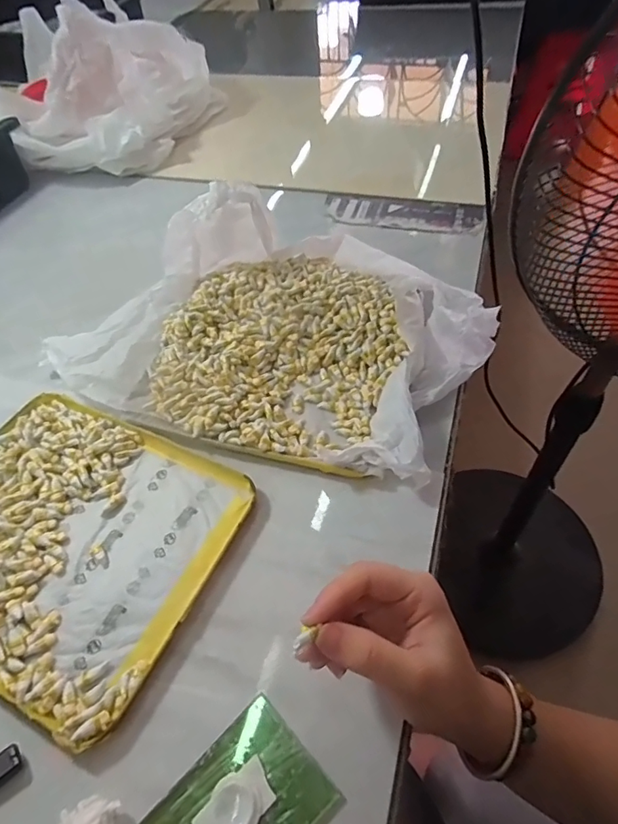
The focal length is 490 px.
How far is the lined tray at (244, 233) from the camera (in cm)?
45.8
